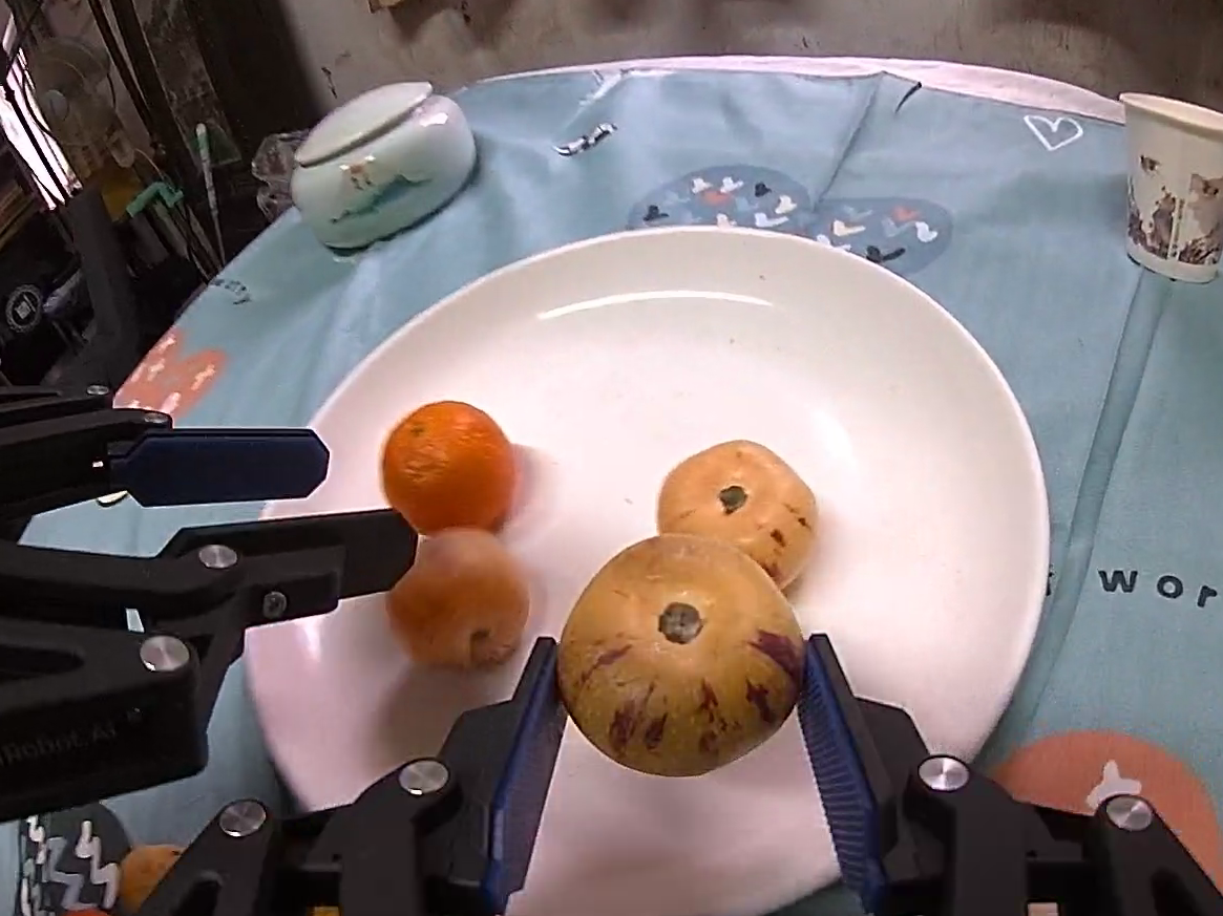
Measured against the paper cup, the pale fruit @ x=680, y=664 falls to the left in the image.
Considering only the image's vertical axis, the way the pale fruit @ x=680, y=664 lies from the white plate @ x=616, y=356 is down.
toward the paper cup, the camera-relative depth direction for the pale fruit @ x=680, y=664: farther
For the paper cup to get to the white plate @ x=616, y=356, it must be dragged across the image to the left.
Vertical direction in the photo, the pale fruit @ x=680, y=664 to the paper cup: up.
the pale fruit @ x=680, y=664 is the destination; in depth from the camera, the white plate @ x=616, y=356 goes closer
